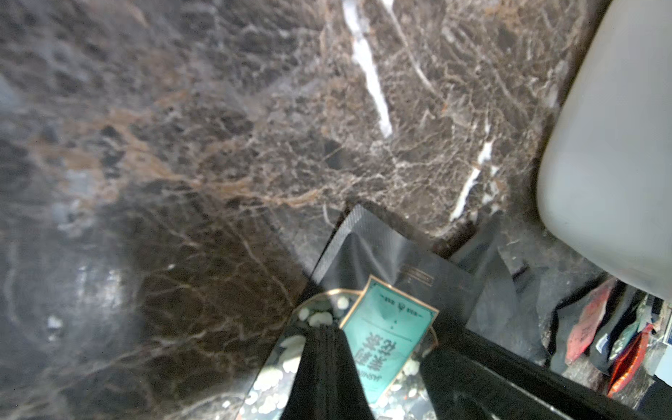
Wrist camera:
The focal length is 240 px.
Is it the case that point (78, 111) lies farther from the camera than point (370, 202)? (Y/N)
N.
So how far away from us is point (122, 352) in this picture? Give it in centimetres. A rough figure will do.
7 centimeters.
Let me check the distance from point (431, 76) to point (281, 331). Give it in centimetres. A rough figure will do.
10 centimeters.
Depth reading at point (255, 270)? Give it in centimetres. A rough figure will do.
8 centimeters.
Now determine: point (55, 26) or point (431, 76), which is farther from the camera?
Point (431, 76).
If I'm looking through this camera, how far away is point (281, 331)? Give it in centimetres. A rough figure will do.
9 centimeters.
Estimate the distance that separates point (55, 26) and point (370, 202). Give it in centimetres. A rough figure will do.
9 centimeters.
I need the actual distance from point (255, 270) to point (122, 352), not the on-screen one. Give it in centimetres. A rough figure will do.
4 centimeters.
